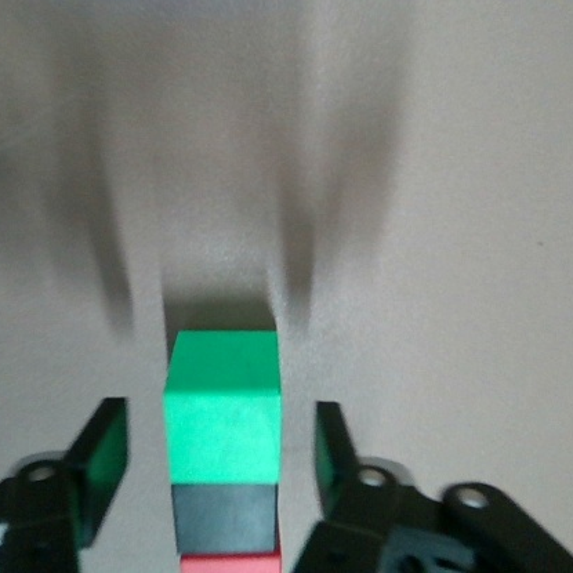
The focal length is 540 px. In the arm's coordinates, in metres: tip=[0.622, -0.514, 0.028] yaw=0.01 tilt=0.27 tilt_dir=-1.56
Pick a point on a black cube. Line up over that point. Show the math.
Black cube: pixel (221, 518)
Spot straight below the gripper: (220, 449)
Gap right in the picture ≈ 0.001 m
Gap up in the picture ≈ -0.015 m
Picture right, in the arm's axes = (cos(yaw), sin(yaw)) = (cos(0.01), sin(0.01)) = (1.000, 0.010)
Picture up, in the arm's axes = (-sin(yaw), cos(yaw)) = (-0.010, 1.000)
Move = gap right × picture right + gap up × picture up = 0.001 × (1.000, 0.010) + (-0.015) × (-0.010, 1.000) = (0.001, -0.015) m
New position = tip + move = (0.622, -0.514) + (0.001, -0.015) = (0.623, -0.529) m
Length of the move = √(0.001² + (-0.015)²) = 0.015 m
Already lined up (within 0.02 m)? 0.015 < 0.02, so yes
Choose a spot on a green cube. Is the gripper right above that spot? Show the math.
Green cube: pixel (221, 405)
Spot straight below the gripper: (220, 449)
Gap right in the picture ≈ 0.002 m
Gap up in the picture ≈ 0.025 m
Picture right, in the arm's axes = (cos(yaw), sin(yaw)) = (cos(0.01), sin(0.01)) = (1.000, 0.010)
Picture up, in the arm's axes = (-sin(yaw), cos(yaw)) = (-0.010, 1.000)
Move = gap right × picture right + gap up × picture up = 0.002 × (1.000, 0.010) + 0.025 × (-0.010, 1.000) = (0.002, 0.025) m
New position = tip + move = (0.622, -0.514) + (0.002, 0.025) = (0.624, -0.489) m
Length of the move = √(0.002² + 0.025²) = 0.025 m
Lined up (within 0.02 m)? 0.025 ≥ 0.02, so no
